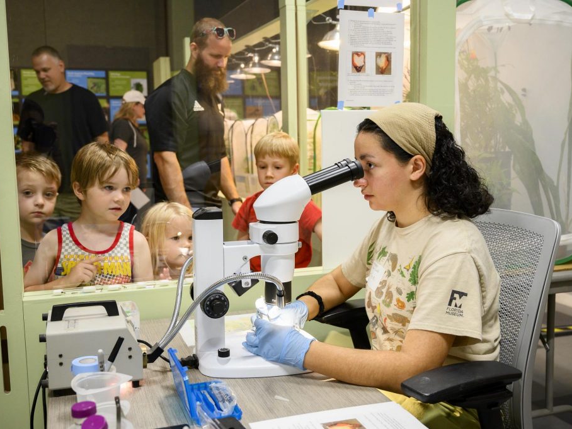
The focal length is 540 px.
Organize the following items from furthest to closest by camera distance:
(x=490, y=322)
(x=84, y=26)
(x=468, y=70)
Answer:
(x=468, y=70) → (x=84, y=26) → (x=490, y=322)

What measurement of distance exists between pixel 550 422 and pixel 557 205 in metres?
1.20

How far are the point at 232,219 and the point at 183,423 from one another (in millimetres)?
1025

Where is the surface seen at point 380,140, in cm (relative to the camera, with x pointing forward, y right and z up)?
(151, 26, 21)

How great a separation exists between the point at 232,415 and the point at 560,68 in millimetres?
2271

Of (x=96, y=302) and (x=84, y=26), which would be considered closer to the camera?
(x=96, y=302)

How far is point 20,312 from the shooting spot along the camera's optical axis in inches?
72.4

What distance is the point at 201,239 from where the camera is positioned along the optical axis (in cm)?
137

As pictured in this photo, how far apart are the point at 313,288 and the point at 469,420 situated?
0.68 metres

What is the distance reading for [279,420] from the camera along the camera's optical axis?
115cm

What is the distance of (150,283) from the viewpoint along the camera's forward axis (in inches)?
78.5

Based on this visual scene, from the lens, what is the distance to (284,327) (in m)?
1.39

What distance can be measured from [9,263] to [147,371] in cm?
72

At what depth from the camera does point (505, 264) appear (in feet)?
5.44

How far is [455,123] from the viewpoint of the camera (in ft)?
7.84

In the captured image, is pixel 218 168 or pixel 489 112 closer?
pixel 218 168

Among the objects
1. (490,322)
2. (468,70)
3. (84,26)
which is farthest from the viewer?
(468,70)

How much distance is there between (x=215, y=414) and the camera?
3.64 feet

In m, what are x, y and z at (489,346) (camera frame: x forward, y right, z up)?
(1.43, 0.54, -0.35)

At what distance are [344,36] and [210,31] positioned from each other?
20.7 inches

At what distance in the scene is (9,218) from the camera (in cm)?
181

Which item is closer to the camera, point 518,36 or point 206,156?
point 206,156

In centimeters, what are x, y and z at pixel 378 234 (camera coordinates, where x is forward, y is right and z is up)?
(178, 30, -7)
